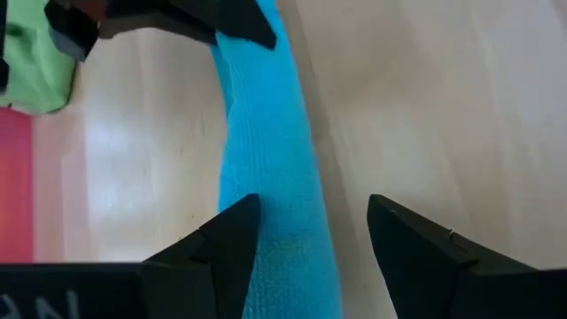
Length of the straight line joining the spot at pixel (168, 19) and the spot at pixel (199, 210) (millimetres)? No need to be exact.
113 mm
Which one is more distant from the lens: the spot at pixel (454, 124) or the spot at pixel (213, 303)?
the spot at pixel (454, 124)
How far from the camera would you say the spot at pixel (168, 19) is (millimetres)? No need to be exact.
141 mm
